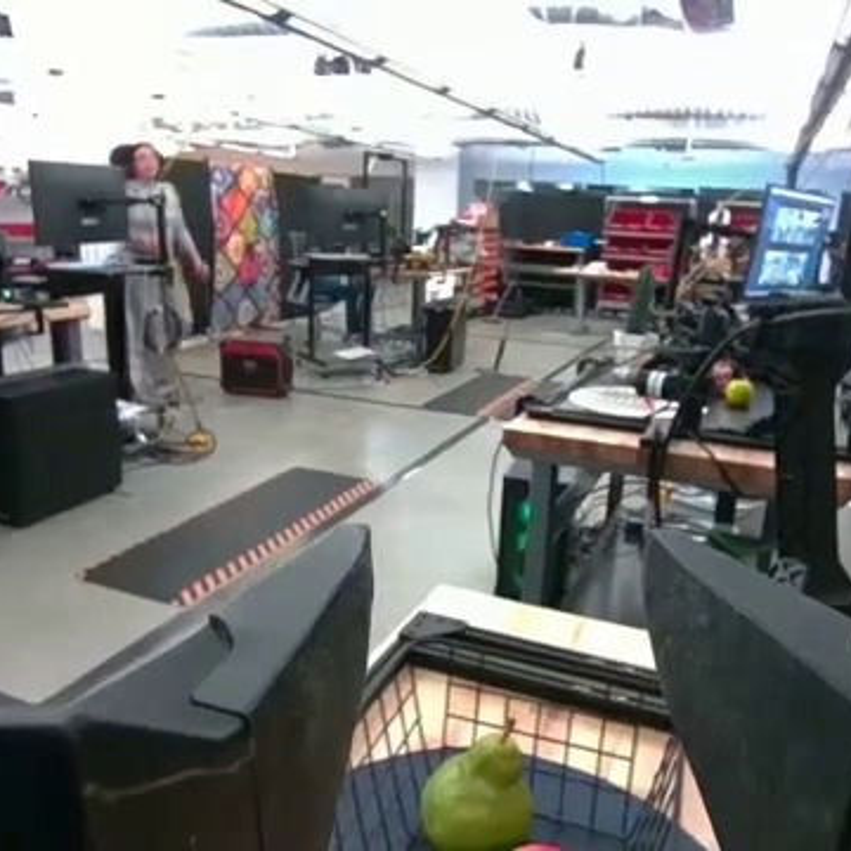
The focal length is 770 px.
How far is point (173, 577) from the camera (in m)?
2.823
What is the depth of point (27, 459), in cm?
315.4
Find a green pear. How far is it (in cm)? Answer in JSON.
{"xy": [476, 800], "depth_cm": 53.8}
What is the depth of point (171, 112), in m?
5.503
